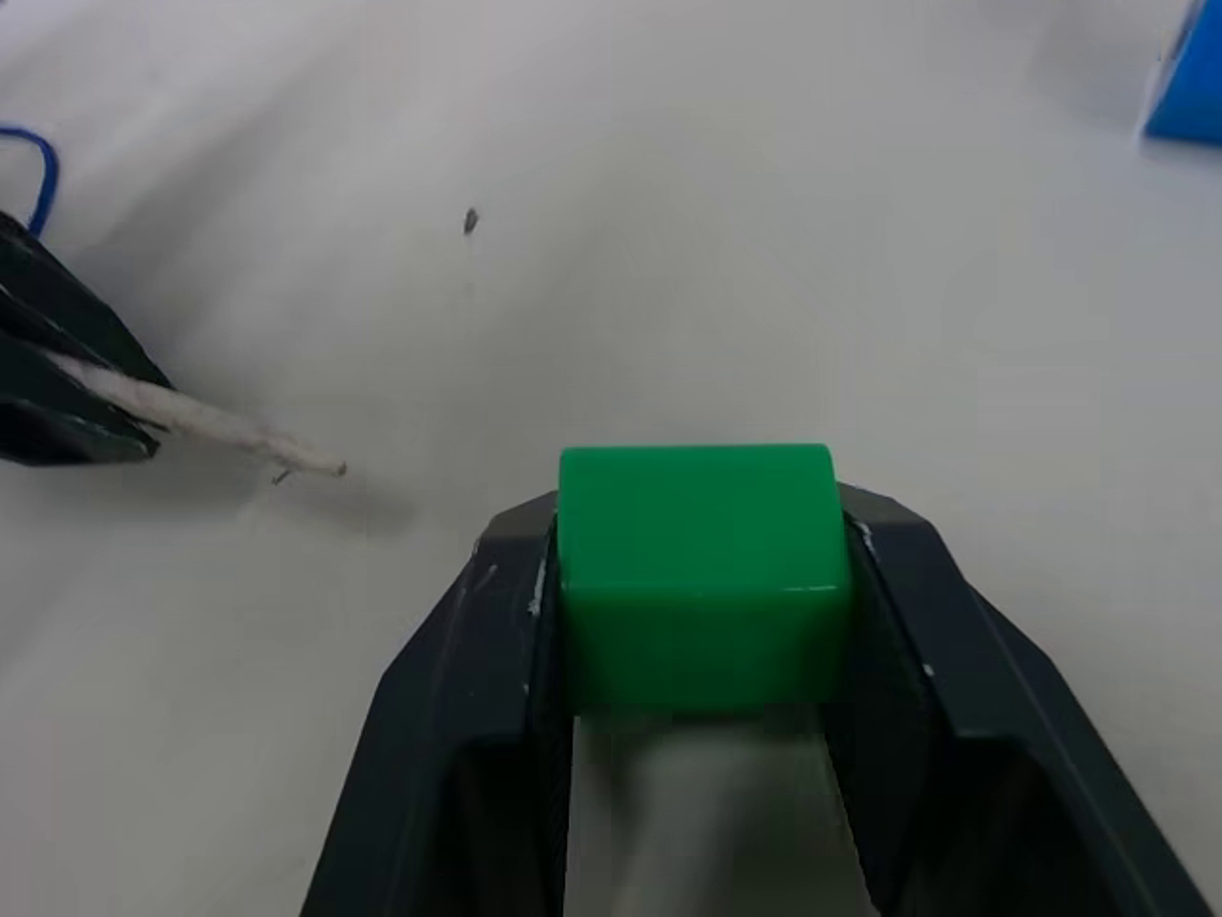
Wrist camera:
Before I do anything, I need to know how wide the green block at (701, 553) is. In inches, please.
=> 1.1 in
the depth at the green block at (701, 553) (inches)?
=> 2.9 in
